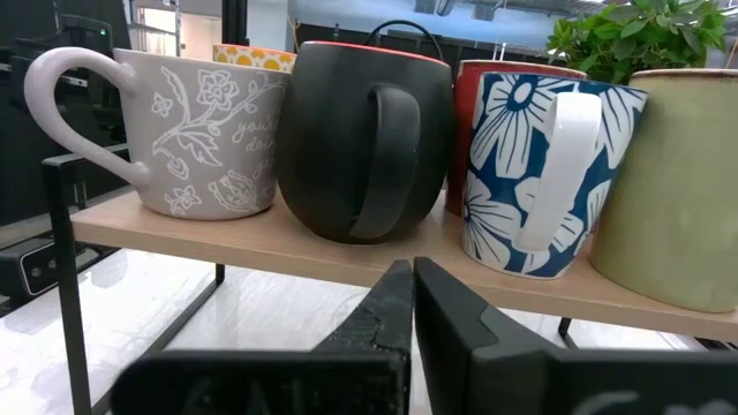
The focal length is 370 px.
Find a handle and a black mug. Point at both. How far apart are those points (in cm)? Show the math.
Handle: at (398, 108), depth ~ 15.2 cm
Black mug: at (364, 133), depth ~ 17.2 cm
Offset in the image plane ~ 1.5 cm
Depth offset = 17.2 - 15.2 = 2.0 cm
Straight-line distance = sqrt(offset in the image plane**2 + depth offset**2) = sqrt(1.5**2 + 2.0**2) = 2.5 cm
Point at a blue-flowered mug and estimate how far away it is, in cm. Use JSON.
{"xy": [555, 122], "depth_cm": 15.3}
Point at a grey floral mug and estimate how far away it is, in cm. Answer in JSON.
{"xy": [201, 105], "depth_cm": 18.7}
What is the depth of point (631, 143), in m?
0.198
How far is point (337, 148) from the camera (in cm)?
17.6
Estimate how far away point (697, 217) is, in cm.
17.9
